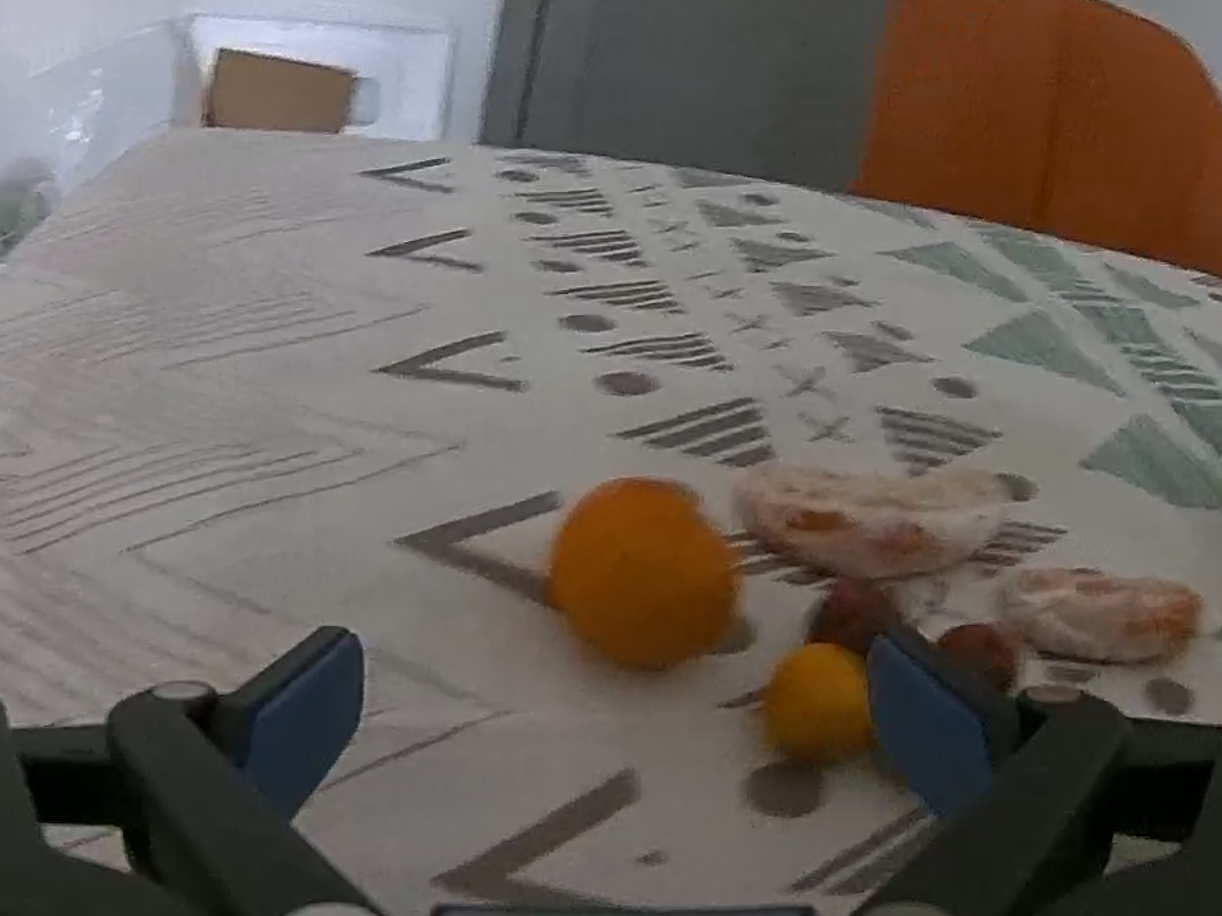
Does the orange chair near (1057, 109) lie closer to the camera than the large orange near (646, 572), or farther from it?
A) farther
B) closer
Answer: A
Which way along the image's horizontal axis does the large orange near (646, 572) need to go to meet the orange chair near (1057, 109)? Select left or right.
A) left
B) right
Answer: B
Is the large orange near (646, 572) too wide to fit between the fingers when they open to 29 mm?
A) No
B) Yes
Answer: B
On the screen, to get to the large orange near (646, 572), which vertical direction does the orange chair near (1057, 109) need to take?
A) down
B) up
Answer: A
